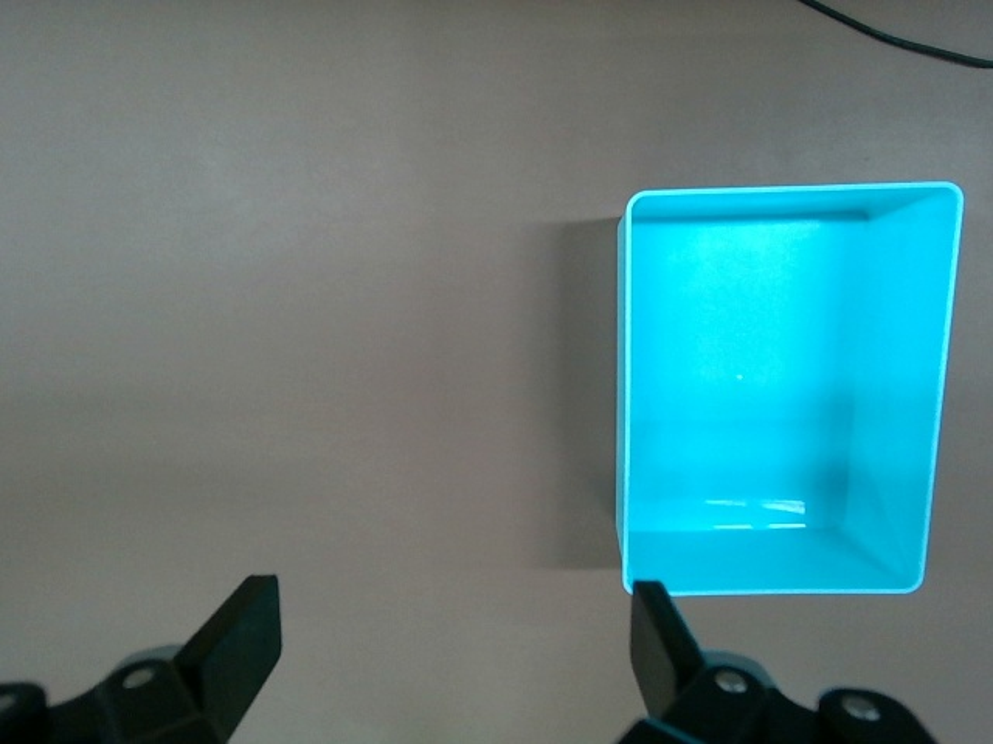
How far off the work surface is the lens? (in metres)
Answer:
0.554 meters
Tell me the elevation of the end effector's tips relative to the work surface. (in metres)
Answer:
0.403 meters
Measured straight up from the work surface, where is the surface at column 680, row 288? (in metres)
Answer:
0.000 meters
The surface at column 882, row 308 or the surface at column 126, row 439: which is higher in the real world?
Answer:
The surface at column 882, row 308
